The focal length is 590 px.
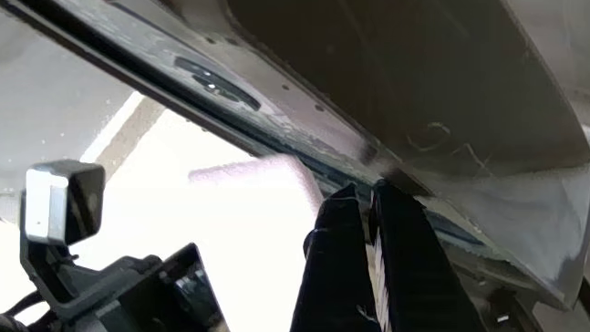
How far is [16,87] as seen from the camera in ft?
2.318

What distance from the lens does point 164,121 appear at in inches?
31.32

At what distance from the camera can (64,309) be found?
314 millimetres

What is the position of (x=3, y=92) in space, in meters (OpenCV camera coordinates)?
(-0.333, -0.082, 0.698)

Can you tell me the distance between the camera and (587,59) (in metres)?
0.425

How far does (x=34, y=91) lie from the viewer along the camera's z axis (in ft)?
2.369

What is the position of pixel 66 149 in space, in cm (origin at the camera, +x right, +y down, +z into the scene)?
(-28.9, -1.9, 76.3)

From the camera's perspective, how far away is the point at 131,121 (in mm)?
801

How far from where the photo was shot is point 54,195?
0.329 meters

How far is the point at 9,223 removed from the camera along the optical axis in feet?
2.466

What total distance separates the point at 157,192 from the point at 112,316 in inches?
17.98

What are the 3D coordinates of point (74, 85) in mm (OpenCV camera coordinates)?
(-272, -98, 752)

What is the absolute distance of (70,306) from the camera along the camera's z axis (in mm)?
314
